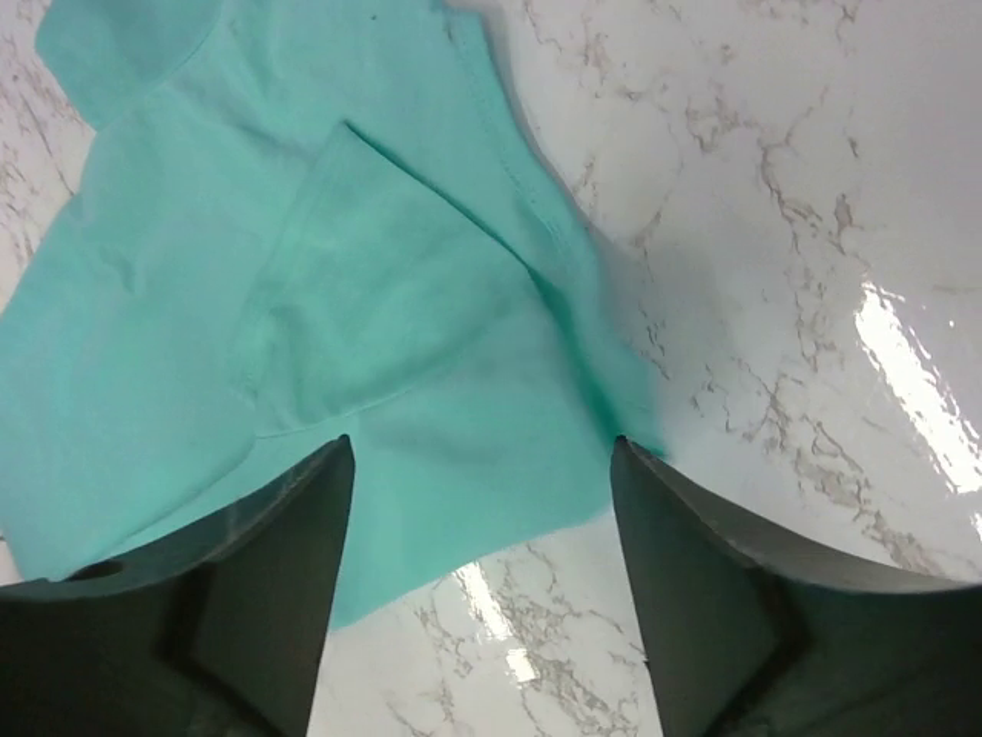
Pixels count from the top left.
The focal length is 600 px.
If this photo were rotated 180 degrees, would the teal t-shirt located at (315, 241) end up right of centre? yes
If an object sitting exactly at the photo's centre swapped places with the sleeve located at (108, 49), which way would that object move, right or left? left
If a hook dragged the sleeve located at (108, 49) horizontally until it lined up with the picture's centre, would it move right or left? right
